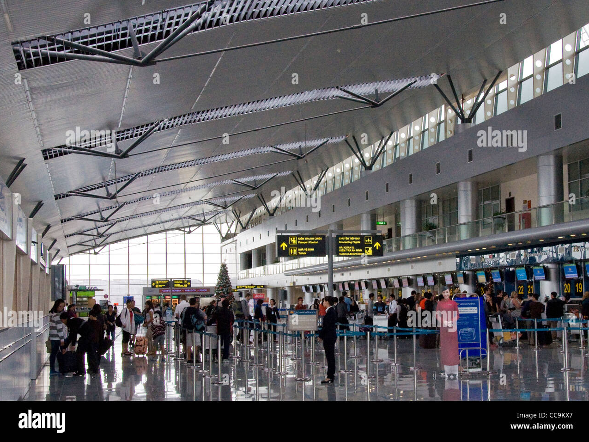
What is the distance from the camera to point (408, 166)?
34.1 m

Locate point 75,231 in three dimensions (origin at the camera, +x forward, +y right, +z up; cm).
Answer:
(4868, -1618, -80)

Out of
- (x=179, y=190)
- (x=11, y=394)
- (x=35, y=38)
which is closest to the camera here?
(x=11, y=394)

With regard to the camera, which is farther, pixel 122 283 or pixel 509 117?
pixel 122 283

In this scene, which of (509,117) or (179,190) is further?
(179,190)

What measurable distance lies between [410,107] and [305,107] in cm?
773

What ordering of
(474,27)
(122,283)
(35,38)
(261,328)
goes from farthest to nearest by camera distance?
1. (122,283)
2. (261,328)
3. (474,27)
4. (35,38)

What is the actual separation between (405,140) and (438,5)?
1929cm

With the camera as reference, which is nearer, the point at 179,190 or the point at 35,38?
the point at 35,38

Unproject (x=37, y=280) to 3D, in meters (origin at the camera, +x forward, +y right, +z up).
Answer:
(28.96, -11.29, -2.62)

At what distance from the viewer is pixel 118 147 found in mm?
23558

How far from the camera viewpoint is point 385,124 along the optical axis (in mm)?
33398

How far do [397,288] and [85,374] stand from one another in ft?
84.8

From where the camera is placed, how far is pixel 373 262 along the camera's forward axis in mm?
37492

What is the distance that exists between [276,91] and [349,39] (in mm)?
3610

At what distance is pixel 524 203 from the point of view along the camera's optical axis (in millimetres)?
29529

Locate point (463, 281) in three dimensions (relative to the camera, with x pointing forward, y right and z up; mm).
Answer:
(31080, 7968, -2863)

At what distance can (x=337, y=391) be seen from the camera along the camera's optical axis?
1203 cm

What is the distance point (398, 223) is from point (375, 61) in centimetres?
2183

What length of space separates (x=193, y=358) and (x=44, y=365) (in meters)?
5.00

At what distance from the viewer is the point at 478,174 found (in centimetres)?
2767

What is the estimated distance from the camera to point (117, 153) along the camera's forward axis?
2335 centimetres

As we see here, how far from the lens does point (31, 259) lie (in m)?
26.8
